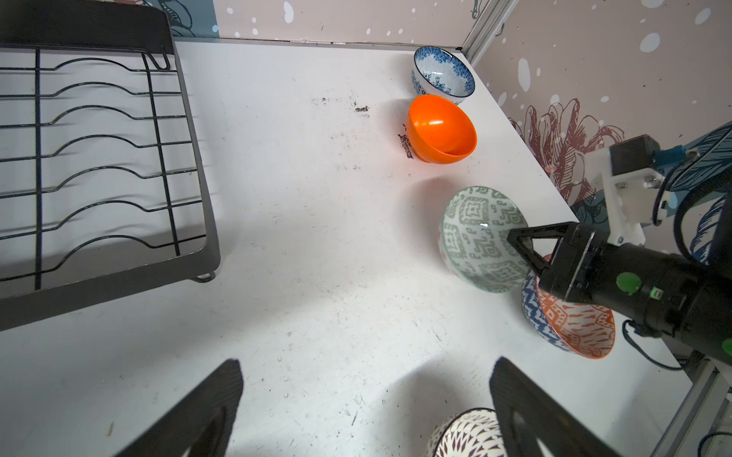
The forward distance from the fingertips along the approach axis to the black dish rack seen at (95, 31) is 0.274 m.
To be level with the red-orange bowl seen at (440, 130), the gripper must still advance 0.368 m.
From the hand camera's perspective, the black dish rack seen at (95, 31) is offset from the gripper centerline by 0.137 m up.
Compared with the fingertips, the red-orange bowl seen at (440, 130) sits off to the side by 0.123 m to the right.
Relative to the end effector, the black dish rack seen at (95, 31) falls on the left.
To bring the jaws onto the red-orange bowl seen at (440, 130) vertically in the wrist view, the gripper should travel 0.026 m up.
